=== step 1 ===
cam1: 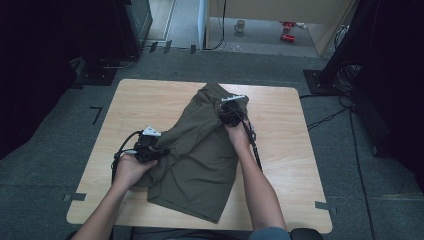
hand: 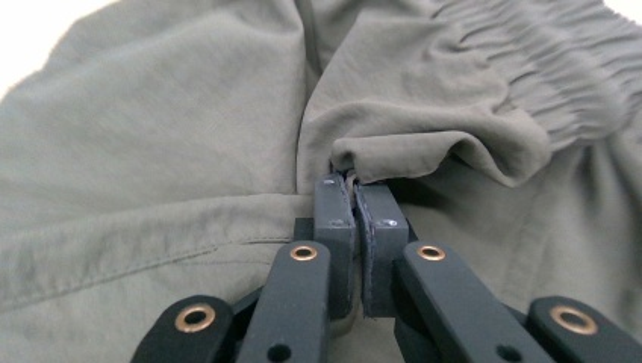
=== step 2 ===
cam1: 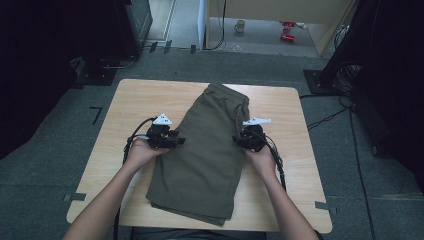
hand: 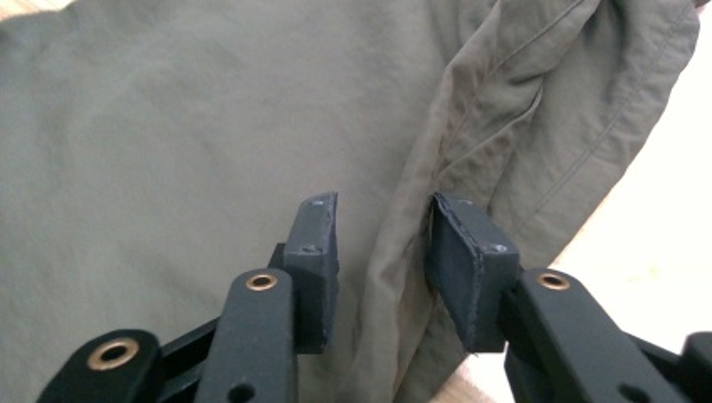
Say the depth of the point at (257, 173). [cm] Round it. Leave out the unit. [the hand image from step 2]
14

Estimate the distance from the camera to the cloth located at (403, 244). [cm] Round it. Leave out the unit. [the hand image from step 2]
10

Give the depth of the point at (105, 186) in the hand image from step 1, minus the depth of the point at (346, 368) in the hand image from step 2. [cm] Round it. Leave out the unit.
3

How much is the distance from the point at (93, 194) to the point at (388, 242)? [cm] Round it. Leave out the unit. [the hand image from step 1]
11

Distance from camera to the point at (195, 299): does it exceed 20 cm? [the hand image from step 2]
no

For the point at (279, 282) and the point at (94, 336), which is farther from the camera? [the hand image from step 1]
point at (94, 336)

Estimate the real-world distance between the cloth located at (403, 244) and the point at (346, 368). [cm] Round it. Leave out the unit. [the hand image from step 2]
3

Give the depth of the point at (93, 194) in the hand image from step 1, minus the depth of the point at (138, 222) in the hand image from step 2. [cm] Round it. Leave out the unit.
-2

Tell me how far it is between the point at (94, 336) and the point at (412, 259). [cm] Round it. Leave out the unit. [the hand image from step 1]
9

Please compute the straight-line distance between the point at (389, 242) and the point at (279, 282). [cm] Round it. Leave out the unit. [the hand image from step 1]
3

